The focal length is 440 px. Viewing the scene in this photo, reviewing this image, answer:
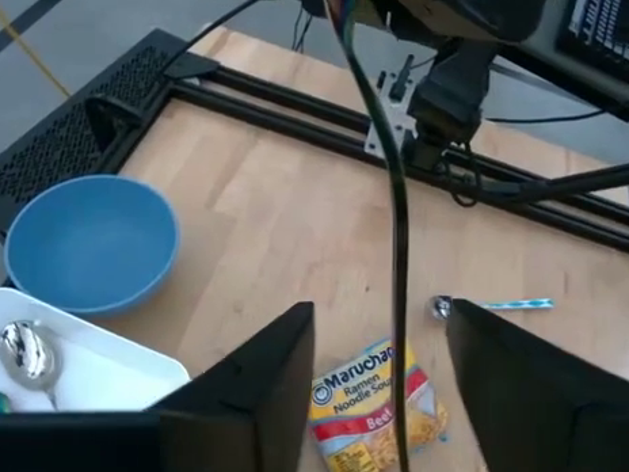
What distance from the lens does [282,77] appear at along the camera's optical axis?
0.682 meters

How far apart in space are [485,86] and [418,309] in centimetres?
27.4

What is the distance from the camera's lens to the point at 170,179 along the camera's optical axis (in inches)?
21.89

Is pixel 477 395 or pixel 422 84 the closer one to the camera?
pixel 477 395

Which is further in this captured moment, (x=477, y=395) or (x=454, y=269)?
(x=454, y=269)

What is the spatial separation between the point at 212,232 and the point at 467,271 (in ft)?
1.062

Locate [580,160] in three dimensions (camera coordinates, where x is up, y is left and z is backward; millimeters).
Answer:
(125, -443, -706)

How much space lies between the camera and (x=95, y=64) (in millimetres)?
1767

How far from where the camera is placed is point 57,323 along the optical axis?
397 mm

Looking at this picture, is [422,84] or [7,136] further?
[7,136]

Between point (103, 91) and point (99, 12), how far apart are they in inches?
49.22

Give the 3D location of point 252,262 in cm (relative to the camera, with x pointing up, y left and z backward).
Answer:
(-3.1, 7.1, -51.7)

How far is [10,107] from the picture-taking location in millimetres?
1598

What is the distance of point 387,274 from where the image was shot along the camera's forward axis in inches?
21.14

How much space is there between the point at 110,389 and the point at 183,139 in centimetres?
32.4

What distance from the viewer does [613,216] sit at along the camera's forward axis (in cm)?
63.7

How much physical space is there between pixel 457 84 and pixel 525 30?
0.414 meters

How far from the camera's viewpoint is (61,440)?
36 millimetres

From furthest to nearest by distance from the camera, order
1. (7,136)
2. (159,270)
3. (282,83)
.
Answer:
1. (7,136)
2. (282,83)
3. (159,270)

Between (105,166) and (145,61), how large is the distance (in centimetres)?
59.2

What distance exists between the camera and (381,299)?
520 millimetres

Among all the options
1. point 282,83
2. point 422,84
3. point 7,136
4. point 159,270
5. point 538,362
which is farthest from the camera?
point 7,136

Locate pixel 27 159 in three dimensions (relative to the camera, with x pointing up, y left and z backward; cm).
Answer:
(14.5, 54.2, -85.4)
